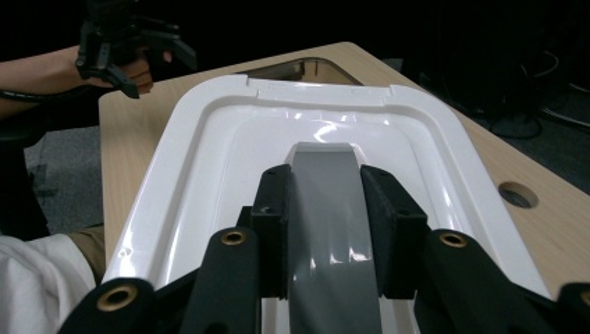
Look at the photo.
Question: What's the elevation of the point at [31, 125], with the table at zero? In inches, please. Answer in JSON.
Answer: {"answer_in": 2.0}

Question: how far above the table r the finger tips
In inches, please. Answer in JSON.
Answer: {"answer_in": 9.3}

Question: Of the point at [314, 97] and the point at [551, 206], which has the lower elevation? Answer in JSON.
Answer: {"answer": "point at [551, 206]"}

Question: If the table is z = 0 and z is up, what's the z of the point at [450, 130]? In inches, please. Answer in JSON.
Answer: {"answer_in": 8.4}

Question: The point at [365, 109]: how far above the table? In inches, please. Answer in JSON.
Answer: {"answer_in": 8.5}

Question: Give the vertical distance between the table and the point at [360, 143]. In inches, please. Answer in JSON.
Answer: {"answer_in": 8.3}

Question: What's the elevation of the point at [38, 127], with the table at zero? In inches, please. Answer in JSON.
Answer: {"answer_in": 1.8}

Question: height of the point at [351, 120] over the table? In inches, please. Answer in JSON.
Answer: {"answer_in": 8.4}

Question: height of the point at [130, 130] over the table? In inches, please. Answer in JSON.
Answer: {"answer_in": 0.0}

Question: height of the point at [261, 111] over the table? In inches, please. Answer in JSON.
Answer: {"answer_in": 8.5}

